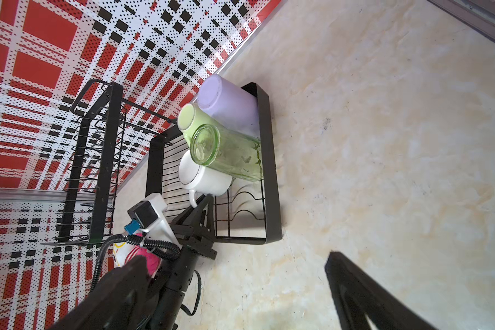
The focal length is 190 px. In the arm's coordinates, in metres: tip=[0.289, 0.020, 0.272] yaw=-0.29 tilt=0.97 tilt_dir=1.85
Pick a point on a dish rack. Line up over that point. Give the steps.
Dish rack: at (271, 184)
Going straight down, the gripper lands at: (341, 242)
Gap right in the picture ≈ -0.092 m
Gap up in the picture ≈ 0.091 m
Picture right, in the arm's axes = (cos(yaw), sin(yaw)) = (cos(-0.29), sin(-0.29)) = (0.958, -0.286)
Picture up, in the arm's axes = (-sin(yaw), cos(yaw)) = (0.286, 0.958)
Move = gap right × picture right + gap up × picture up = -0.092 × (0.958, -0.286) + 0.091 × (0.286, 0.958) = (-0.062, 0.113) m
New position = tip + move = (0.289, 0.020) + (-0.062, 0.113) = (0.227, 0.133) m
Length of the move = √((-0.062)² + 0.113²) = 0.129 m
Already lined up (within 0.02 m)? 0.129 ≥ 0.02, so no
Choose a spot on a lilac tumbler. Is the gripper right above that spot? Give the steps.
Lilac tumbler: at (227, 104)
Going straight down, the gripper lands at: (341, 242)
Gap right in the picture ≈ -0.113 m
Gap up in the picture ≈ 0.202 m
Picture right, in the arm's axes = (cos(yaw), sin(yaw)) = (cos(-0.29), sin(-0.29)) = (0.958, -0.286)
Picture up, in the arm's axes = (-sin(yaw), cos(yaw)) = (0.286, 0.958)
Move = gap right × picture right + gap up × picture up = -0.113 × (0.958, -0.286) + 0.202 × (0.286, 0.958) = (-0.050, 0.226) m
New position = tip + move = (0.289, 0.020) + (-0.050, 0.226) = (0.239, 0.246) m
Length of the move = √((-0.050)² + 0.226²) = 0.231 m
Lined up (within 0.02 m)? 0.231 ≥ 0.02, so no
